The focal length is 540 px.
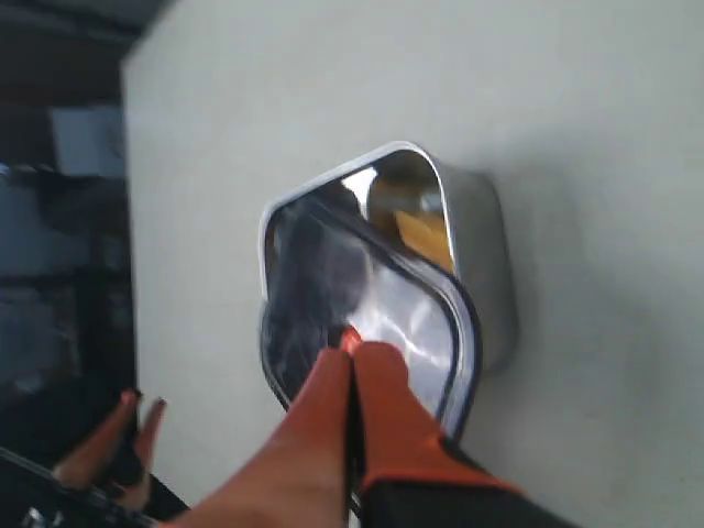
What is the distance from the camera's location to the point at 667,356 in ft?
0.878

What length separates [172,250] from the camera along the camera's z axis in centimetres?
82.5

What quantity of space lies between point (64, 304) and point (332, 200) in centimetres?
167.6

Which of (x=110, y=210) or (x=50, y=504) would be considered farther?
(x=110, y=210)

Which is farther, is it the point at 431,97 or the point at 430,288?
the point at 431,97

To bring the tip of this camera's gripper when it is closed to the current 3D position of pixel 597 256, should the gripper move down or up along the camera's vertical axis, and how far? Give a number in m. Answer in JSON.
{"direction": "up", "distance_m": 0.034}

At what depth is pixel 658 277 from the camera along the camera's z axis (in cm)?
27.0

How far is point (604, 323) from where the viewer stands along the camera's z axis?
0.952ft

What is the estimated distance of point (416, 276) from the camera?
293 millimetres

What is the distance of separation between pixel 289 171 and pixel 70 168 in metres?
1.235

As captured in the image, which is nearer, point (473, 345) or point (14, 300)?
point (473, 345)

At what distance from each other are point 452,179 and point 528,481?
18.3cm

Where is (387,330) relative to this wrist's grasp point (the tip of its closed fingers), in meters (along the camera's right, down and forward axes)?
(0.015, 0.008, 0.188)

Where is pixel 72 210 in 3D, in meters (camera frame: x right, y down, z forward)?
(-0.968, -0.160, 1.852)

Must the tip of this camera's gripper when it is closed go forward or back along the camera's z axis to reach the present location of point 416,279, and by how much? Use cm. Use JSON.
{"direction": "forward", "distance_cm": 17.3}

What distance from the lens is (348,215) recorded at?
0.353 meters

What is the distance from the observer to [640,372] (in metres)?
0.277

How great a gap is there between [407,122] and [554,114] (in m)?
0.120

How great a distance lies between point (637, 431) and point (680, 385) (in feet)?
0.110

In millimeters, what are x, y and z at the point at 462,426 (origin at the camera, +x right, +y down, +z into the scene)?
(48, 79, 259)

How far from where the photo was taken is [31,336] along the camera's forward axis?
5.717 feet

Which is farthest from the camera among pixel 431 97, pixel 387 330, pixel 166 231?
pixel 166 231

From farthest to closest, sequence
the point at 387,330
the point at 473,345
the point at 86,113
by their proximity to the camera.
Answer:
the point at 86,113
the point at 387,330
the point at 473,345

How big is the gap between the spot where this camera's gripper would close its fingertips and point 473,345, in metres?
0.146

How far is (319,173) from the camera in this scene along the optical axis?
0.493 meters

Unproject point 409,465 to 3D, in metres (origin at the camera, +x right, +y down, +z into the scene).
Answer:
(0.007, 0.028, 0.075)

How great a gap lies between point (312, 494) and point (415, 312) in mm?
225
